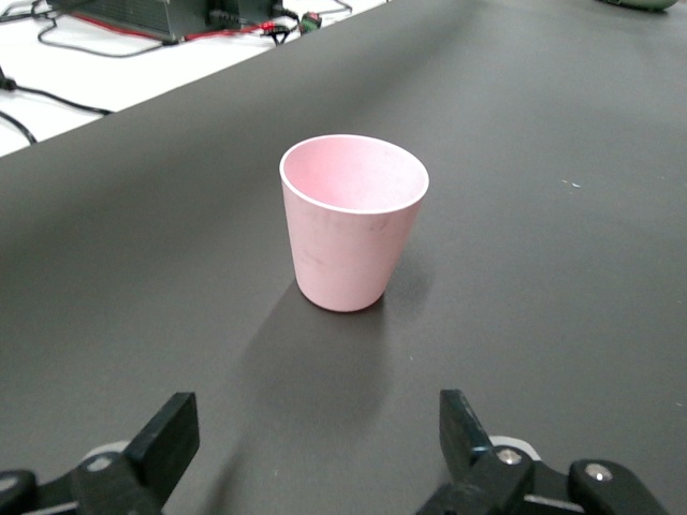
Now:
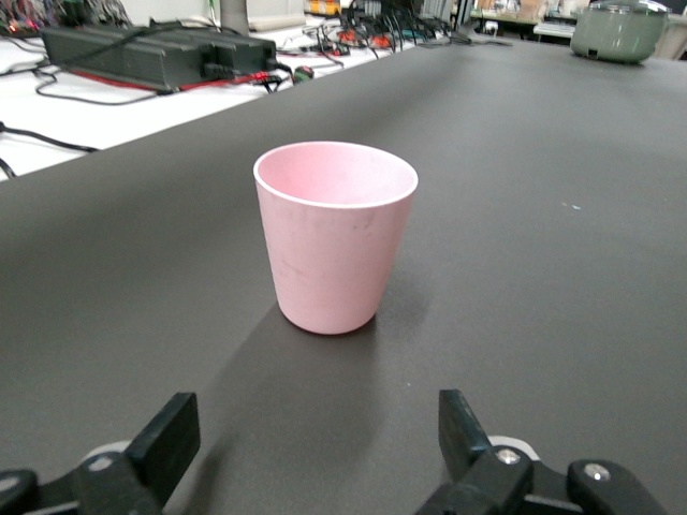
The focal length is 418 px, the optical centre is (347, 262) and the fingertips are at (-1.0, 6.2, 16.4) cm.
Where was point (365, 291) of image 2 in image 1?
[376, 277]
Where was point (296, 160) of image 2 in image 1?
[318, 155]
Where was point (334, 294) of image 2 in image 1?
[349, 280]
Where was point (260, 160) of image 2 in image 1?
[285, 156]
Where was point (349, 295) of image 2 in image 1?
[362, 281]
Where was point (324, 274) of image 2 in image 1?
[341, 264]
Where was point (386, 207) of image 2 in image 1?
[400, 211]
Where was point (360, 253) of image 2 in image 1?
[374, 249]
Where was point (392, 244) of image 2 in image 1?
[402, 237]
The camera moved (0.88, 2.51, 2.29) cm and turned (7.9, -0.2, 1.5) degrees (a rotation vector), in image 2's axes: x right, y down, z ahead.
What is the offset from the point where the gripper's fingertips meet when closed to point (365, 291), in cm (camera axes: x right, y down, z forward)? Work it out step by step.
Match in image 1: (376, 277)
Lens distortion: small
Corrected for the turn = (376, 277) rotated by (-7.9, 0.2, -1.5) degrees = (379, 335)
Shift in y = 335 - 291 = 44 px
Pixels from centre = 335 - 262 = 73 px
Depth = (focal length * move down - pixels from centre * move ahead) / shift = (418 * 2.51 - 73 * 2.29) / 44 = (1049.18 - 167.17) / 44 = 882.01 / 44 = 20.0 cm
Right of the camera = (x - centre x) * depth / focal length = (365 - 347) * 20.0 / 418 = 0.9 cm
Down from the camera = (y - centre y) * depth / focal length = (291 - 262) * 20.0 / 418 = 1.4 cm
Offset = (right, down, depth) - fingertips = (0.9, 1.4, 20.0) - (-1.0, 6.2, 16.4) = (1.9, -4.8, 3.6) cm
If I closed now, would that point be between the fingertips? no
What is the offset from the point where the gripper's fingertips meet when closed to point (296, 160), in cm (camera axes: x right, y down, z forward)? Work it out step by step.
Match in image 1: (318, 155)
Lens distortion: small
Corrected for the turn = (318, 155) rotated by (-7.9, 0.2, -1.5) degrees = (318, 215)
Shift in y = 215 - 160 = 55 px
Pixels from centre = 215 - 262 = -47 px
Depth = (focal length * move down - pixels from centre * move ahead) / shift = (418 * 2.51 - (-47) * 2.29) / 55 = (1049.18 - (-107.63)) / 55 = 1156.81 / 55 = 21.0 cm
Right of the camera = (x - centre x) * depth / focal length = (296 - 347) * 21.0 / 418 = -2.6 cm
Down from the camera = (y - centre y) * depth / focal length = (160 - 262) * 21.0 / 418 = -5.1 cm
Offset = (right, down, depth) - fingertips = (-2.6, -5.1, 21.0) - (-1.0, 6.2, 16.4) = (-1.6, -11.3, 4.6) cm
If I closed now, would that point be between the fingertips? no
